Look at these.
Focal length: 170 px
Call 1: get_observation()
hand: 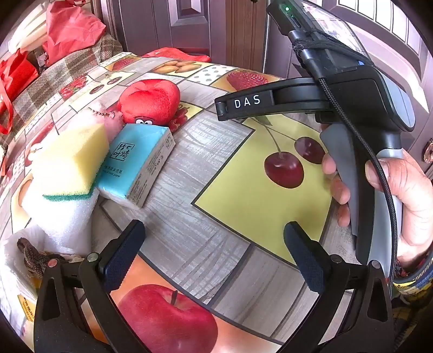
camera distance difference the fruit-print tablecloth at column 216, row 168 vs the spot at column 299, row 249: 6 cm
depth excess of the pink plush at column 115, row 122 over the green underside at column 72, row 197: 5 cm
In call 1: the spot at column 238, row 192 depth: 13 cm
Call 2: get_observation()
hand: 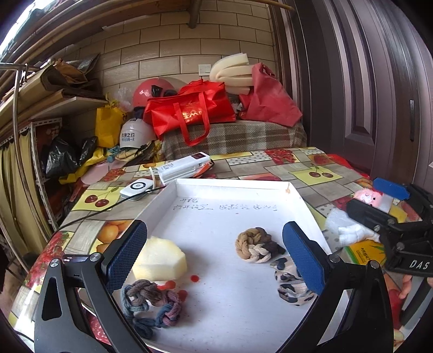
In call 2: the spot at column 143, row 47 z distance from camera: 79 cm
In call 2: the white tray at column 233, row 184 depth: 34 cm
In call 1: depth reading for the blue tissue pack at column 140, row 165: 12 cm
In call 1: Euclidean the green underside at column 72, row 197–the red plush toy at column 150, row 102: 11 cm
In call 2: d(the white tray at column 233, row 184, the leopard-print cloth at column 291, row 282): 23 cm
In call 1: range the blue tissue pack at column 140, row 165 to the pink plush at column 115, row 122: 6 cm
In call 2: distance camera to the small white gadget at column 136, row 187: 39 cm
